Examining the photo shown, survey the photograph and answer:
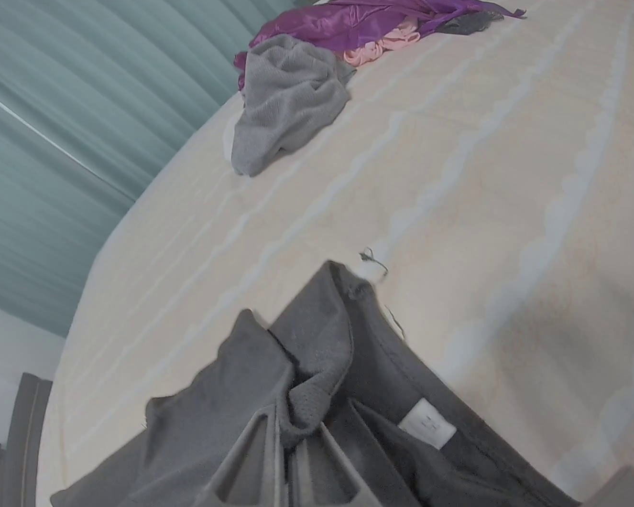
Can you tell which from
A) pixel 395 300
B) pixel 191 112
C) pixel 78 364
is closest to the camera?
pixel 395 300

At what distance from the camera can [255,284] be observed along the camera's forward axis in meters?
0.203

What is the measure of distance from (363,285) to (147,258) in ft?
1.428

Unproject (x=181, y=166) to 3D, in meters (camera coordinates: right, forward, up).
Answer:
(-0.411, 0.685, 0.283)

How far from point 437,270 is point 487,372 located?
0.195 feet

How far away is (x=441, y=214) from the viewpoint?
0.151 m

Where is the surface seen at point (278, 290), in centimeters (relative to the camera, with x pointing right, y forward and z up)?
(-2.9, 18.5, -2.8)

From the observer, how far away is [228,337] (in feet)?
0.581

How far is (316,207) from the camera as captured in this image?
21.4 centimetres

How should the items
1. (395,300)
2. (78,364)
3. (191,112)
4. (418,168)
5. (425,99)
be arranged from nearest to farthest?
1. (395,300)
2. (418,168)
3. (425,99)
4. (78,364)
5. (191,112)

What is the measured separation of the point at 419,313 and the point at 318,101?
0.258m

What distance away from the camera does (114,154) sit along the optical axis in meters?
1.110

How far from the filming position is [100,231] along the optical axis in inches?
51.18

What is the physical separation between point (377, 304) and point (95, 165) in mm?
1721

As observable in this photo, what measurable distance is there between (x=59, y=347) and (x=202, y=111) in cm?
238.4

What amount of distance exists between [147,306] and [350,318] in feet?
1.044

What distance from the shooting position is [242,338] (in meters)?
0.165

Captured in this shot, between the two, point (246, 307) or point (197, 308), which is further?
point (197, 308)

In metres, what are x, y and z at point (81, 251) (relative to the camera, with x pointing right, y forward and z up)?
(-1.669, 1.290, 0.065)

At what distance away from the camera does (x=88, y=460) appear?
0.188 m

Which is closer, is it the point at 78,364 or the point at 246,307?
the point at 246,307

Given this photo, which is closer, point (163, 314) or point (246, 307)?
point (246, 307)

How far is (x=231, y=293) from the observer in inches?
8.39
